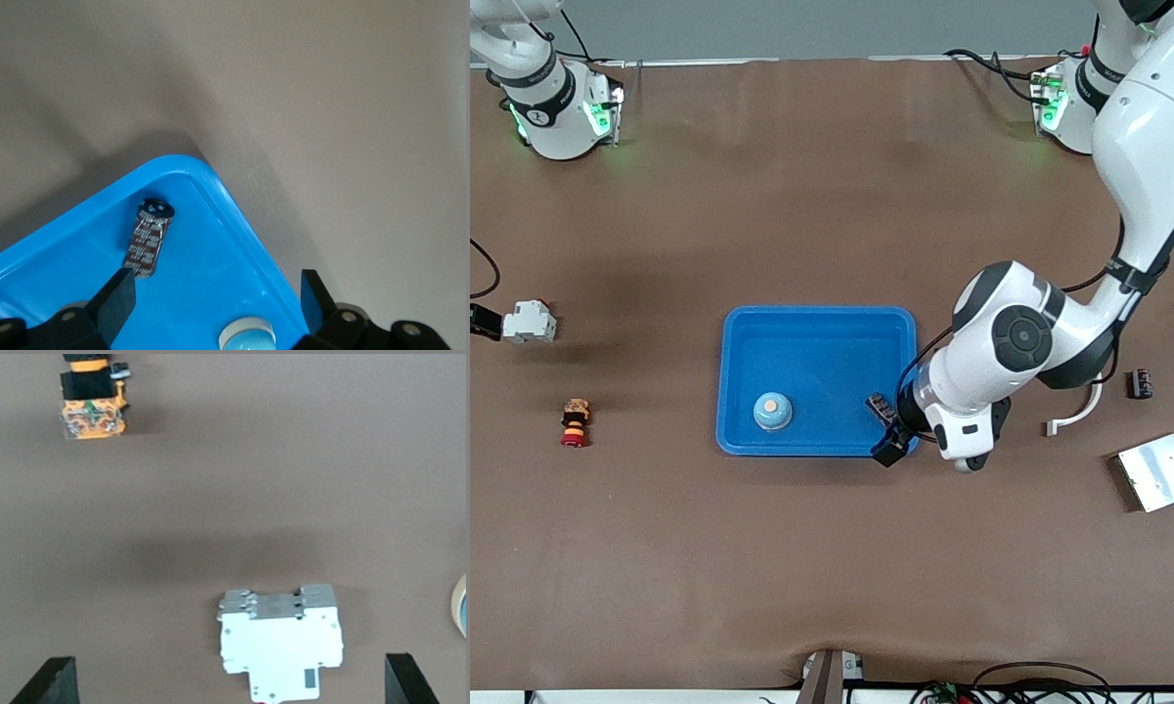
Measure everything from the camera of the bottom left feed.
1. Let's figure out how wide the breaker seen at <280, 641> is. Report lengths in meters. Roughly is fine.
approximately 0.08 meters
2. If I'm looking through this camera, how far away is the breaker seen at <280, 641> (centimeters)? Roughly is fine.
approximately 33 centimeters
